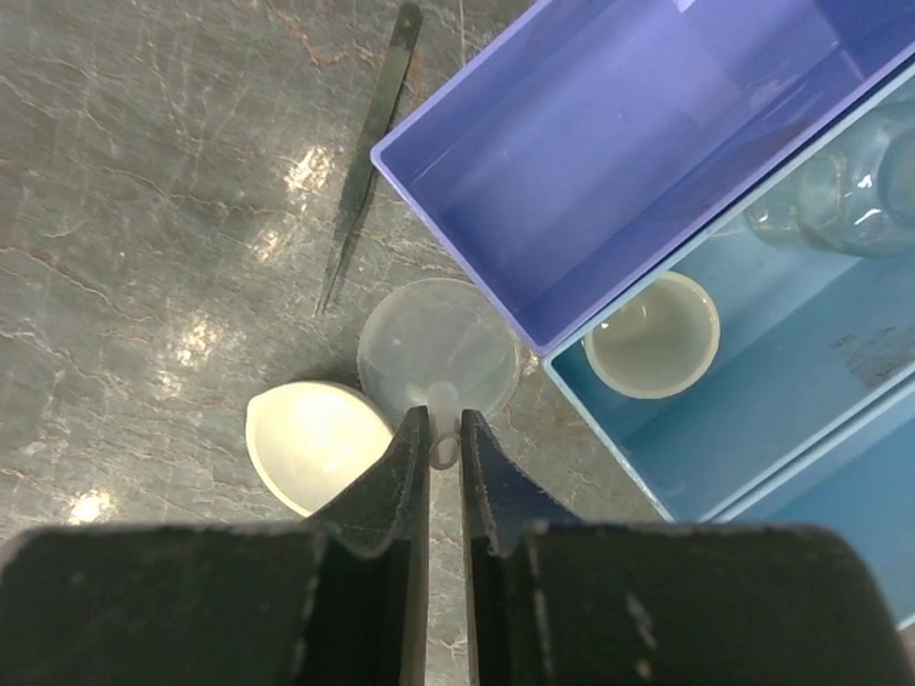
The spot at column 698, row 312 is 4.1 centimetres above the table.
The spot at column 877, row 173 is 7.2 centimetres above the table.
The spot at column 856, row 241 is 5.7 centimetres above the table.
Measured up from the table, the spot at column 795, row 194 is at 4.0 centimetres.
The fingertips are 8.7 centimetres off the table.
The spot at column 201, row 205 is 0.0 centimetres above the table.
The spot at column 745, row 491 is 7.3 centimetres above the table.
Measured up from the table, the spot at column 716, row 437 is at 4.4 centimetres.
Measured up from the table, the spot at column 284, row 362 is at 0.0 centimetres.
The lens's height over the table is 22.9 centimetres.
